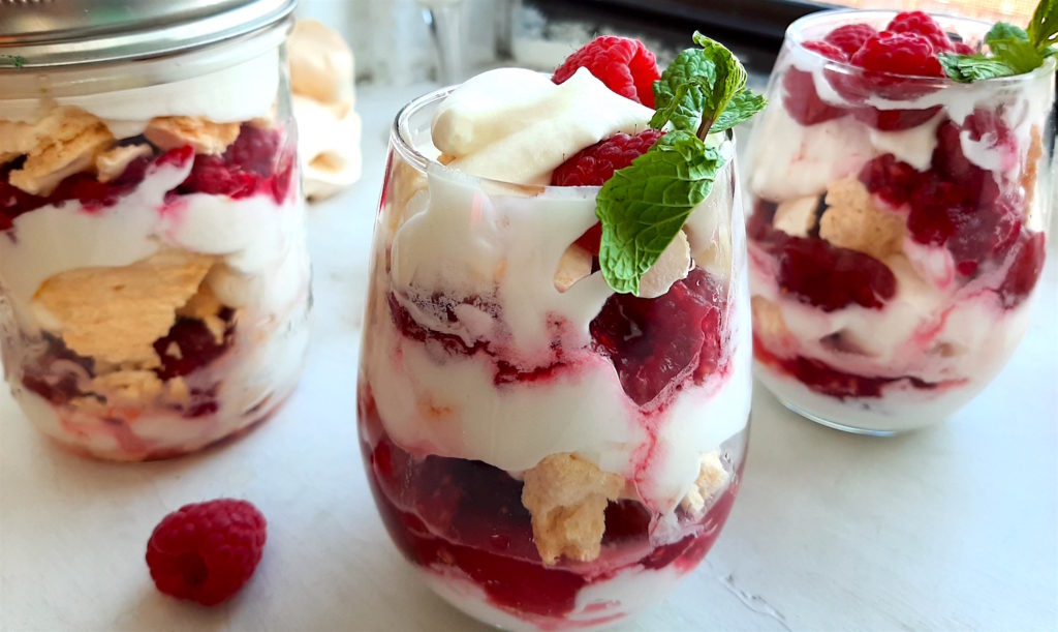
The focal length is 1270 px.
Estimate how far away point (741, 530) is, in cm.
32.5
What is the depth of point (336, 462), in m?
0.347
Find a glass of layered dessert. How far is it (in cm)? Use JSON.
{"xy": [549, 351], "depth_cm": 24.2}
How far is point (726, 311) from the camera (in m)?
0.259
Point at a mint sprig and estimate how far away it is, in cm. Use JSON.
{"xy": [672, 162], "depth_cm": 23.2}
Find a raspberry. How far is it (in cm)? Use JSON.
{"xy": [662, 335], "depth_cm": 24.5}
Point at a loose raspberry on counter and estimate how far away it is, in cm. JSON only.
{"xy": [207, 549], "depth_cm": 29.6}
